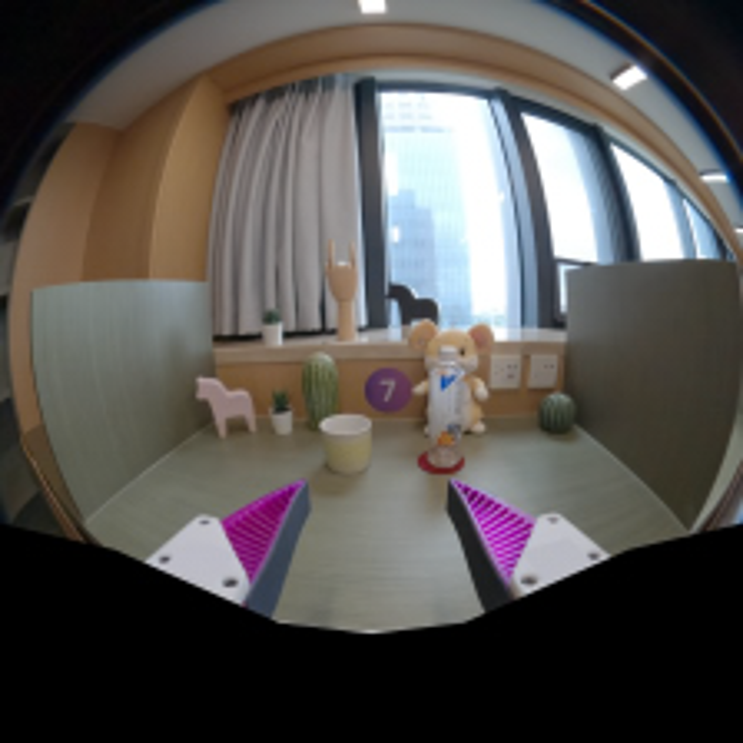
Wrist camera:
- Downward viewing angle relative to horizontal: 13°
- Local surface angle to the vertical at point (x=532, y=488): 90°
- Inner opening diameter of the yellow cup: 3.3 in
